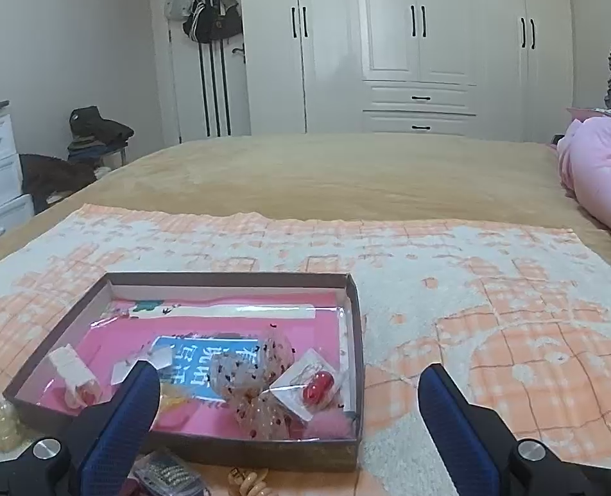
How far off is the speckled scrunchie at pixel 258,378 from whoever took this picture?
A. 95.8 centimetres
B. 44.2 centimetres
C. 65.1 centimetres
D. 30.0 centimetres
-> D. 30.0 centimetres
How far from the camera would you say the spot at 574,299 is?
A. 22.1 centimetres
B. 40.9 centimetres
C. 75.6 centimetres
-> B. 40.9 centimetres
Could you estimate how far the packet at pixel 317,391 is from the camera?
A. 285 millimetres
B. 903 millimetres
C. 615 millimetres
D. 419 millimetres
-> A. 285 millimetres
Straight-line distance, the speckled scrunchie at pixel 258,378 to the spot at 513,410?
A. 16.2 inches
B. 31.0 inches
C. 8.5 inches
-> C. 8.5 inches
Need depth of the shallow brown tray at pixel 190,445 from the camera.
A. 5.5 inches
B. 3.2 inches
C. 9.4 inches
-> C. 9.4 inches
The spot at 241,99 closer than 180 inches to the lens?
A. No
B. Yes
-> B. Yes
